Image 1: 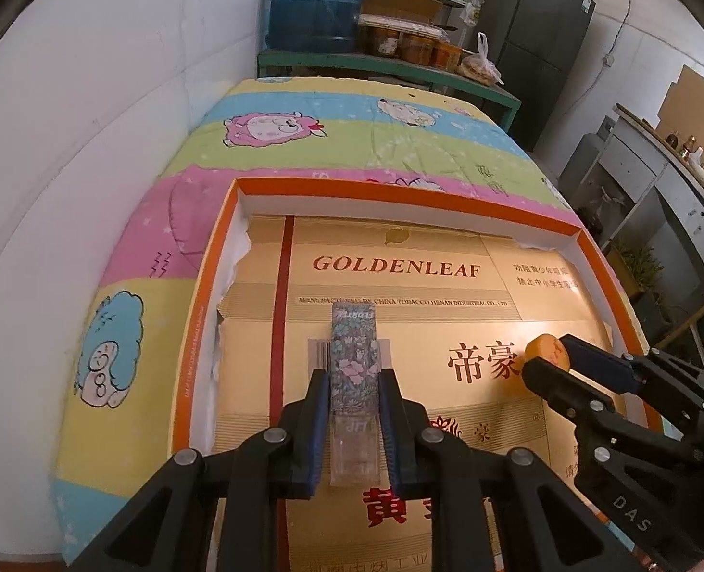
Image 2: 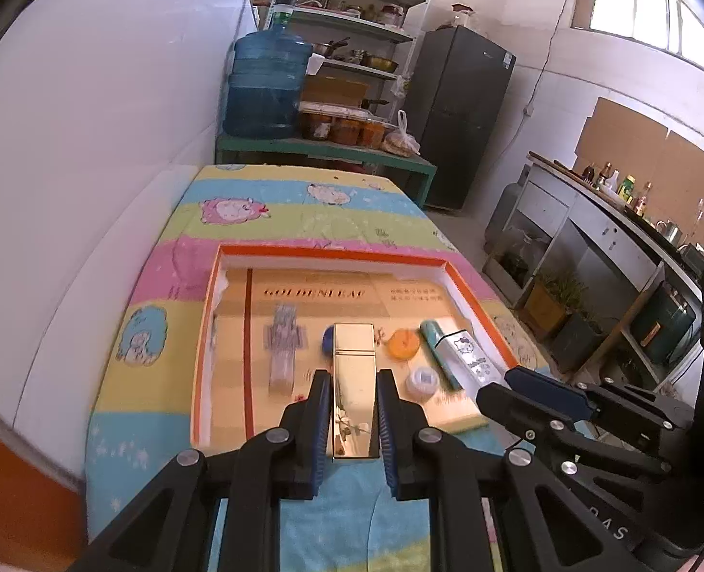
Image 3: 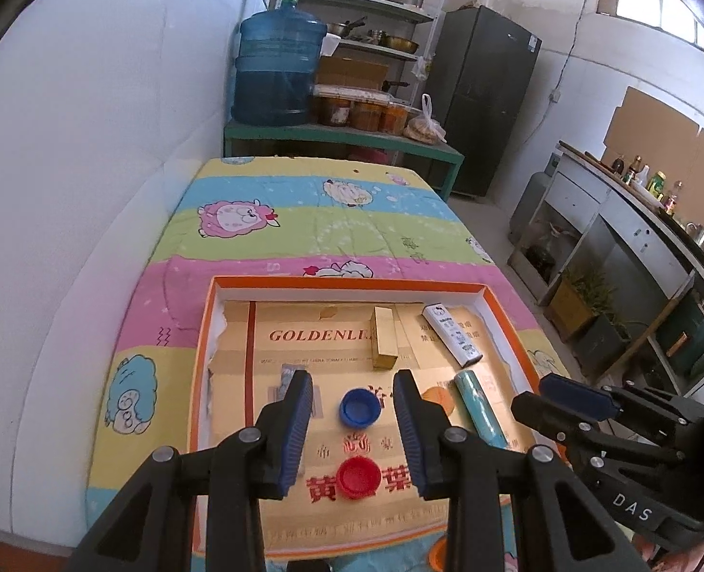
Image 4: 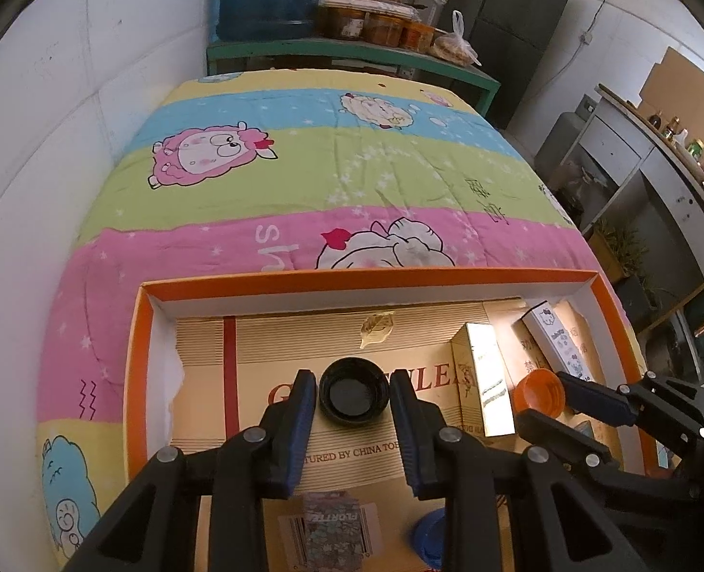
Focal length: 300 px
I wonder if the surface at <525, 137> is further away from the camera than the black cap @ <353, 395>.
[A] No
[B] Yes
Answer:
[B] Yes
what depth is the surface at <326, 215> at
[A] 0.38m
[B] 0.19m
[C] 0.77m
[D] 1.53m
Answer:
[B] 0.19m
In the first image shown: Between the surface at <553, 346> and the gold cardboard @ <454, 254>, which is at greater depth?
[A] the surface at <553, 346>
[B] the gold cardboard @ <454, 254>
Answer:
[B] the gold cardboard @ <454, 254>
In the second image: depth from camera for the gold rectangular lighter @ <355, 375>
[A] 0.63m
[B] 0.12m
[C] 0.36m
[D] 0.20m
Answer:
[B] 0.12m
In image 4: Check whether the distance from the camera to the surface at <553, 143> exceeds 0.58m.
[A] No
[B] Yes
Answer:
[B] Yes
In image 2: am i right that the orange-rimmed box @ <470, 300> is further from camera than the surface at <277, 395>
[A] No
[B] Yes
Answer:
[B] Yes
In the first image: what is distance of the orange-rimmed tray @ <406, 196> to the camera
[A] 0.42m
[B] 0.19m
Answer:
[B] 0.19m
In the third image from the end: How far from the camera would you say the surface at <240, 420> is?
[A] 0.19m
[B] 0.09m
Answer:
[A] 0.19m
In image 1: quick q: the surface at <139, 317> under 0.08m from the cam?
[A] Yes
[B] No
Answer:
[B] No
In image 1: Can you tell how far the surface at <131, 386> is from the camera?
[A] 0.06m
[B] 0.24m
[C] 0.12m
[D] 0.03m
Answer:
[C] 0.12m
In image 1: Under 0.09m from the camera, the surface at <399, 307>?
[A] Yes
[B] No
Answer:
[B] No
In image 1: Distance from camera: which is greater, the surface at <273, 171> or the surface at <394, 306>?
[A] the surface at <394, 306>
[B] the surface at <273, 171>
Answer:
[B] the surface at <273, 171>
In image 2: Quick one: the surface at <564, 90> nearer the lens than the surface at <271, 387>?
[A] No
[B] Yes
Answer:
[A] No
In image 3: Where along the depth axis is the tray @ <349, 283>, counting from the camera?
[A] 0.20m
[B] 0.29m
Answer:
[B] 0.29m
